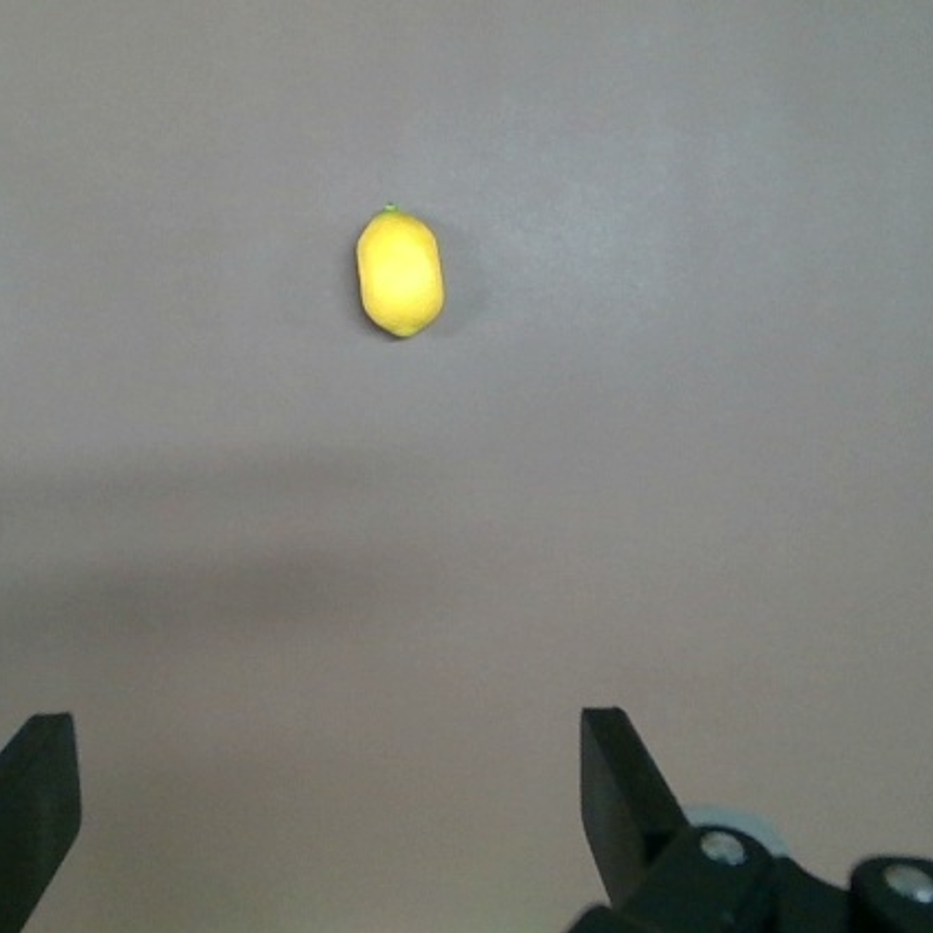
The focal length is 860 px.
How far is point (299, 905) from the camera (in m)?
0.692
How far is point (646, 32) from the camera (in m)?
0.615
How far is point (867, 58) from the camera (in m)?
0.613
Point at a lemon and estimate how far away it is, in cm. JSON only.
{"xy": [399, 261], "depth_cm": 58.8}
